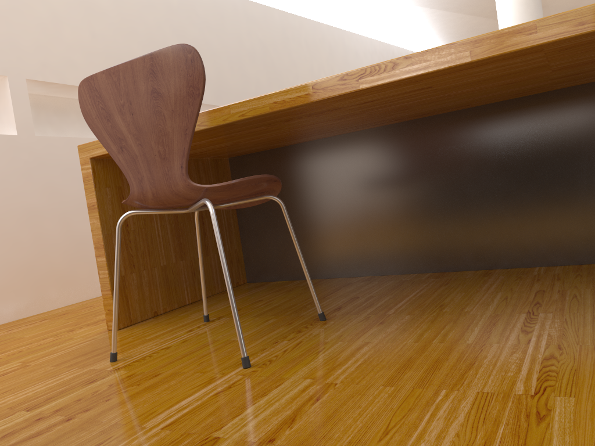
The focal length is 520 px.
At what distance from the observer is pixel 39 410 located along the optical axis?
3.28 ft

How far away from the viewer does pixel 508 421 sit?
0.69 m

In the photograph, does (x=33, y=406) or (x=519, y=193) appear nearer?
(x=33, y=406)

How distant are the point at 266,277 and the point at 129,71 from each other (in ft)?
4.10

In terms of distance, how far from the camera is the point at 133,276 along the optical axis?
173 cm

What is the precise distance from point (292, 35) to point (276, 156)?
281cm

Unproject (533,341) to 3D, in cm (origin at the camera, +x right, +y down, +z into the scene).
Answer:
(45, 23, 98)

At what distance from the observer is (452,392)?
2.64 ft

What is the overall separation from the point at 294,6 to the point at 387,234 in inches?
146

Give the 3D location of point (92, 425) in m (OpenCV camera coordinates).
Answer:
(-0.35, 0.35, 0.88)

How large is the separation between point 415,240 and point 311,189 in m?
0.46

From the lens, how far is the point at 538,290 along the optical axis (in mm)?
1376

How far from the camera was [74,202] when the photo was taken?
248 cm

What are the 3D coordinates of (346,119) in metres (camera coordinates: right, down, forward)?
(0.15, -0.32, 1.61)

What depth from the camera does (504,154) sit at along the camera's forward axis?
1.71m

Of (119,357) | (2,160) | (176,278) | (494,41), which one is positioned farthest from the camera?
(2,160)

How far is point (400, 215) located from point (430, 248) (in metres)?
0.16

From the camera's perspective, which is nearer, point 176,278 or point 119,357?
point 119,357

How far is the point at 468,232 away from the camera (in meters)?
1.79

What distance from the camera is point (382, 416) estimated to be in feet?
2.49

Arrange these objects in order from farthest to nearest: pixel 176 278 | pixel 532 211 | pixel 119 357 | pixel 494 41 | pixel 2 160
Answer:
pixel 2 160 → pixel 176 278 → pixel 532 211 → pixel 119 357 → pixel 494 41

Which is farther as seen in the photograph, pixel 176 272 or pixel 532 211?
pixel 176 272

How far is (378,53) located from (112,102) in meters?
5.84
